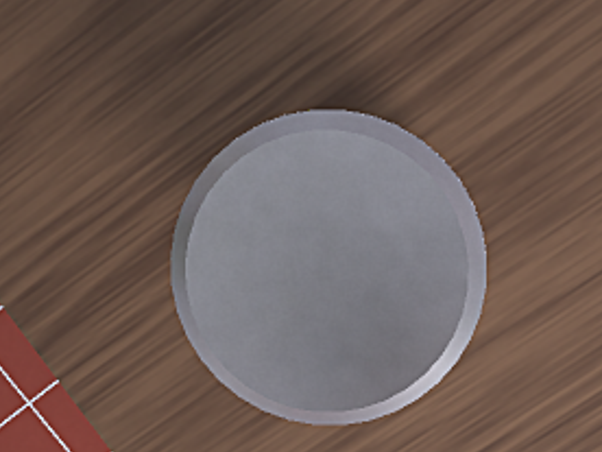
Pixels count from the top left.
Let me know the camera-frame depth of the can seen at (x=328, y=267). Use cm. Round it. About 19 centimetres
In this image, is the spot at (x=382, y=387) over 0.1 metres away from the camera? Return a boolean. True
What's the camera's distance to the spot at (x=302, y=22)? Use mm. About 312 millimetres
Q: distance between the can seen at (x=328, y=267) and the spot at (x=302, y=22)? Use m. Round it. About 0.14 metres
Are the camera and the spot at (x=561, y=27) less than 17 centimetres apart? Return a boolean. False
